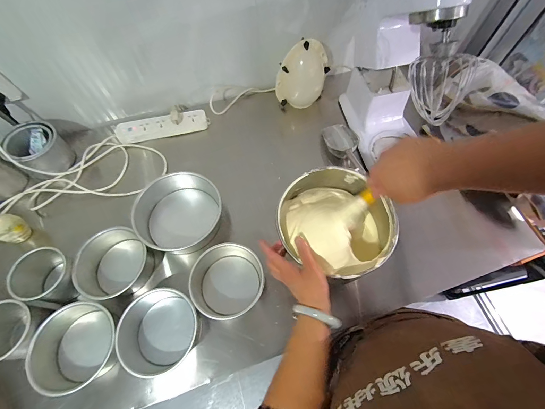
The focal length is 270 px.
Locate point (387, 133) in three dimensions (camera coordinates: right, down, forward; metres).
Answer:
(0.357, -0.219, 0.807)

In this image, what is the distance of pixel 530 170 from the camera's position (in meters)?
0.24

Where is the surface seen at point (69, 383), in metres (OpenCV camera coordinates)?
(-0.419, 0.370, 0.603)

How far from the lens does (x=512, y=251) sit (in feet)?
2.45

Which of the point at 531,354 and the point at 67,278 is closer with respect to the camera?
the point at 531,354

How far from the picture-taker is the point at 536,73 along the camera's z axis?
979 millimetres

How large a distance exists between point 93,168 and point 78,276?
35.9 cm

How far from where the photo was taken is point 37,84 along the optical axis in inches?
28.05

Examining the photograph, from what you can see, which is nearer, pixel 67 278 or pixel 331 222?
pixel 331 222

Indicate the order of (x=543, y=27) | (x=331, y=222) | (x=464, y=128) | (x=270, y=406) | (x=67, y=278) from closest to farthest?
(x=270, y=406) < (x=331, y=222) < (x=67, y=278) < (x=464, y=128) < (x=543, y=27)

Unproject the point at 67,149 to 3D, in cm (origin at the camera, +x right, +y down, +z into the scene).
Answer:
(-59.5, -16.4, 81.7)

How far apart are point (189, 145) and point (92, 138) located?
31.2 cm

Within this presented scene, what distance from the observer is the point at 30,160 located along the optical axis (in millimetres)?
731

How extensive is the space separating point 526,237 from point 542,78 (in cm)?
69.2

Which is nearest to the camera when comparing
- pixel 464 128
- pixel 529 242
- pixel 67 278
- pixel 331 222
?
pixel 331 222

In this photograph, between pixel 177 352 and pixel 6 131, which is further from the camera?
pixel 6 131

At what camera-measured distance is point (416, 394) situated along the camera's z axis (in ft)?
0.87

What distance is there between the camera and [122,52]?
0.72m

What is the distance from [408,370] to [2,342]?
77.5 centimetres

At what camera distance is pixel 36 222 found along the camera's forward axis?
0.82 metres

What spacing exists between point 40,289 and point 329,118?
93.7 centimetres

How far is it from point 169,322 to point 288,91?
0.71 metres

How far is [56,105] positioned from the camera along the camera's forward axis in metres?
0.77
